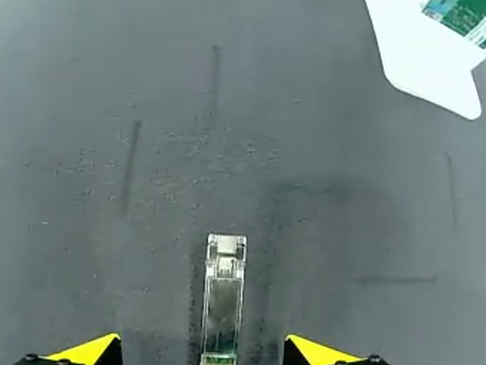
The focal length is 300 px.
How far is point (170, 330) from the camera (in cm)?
11.4
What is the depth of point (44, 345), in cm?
11.2
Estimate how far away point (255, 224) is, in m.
0.119
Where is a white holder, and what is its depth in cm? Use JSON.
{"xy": [412, 26], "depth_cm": 13.3}
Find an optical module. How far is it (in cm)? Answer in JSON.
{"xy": [221, 310], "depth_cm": 11.3}
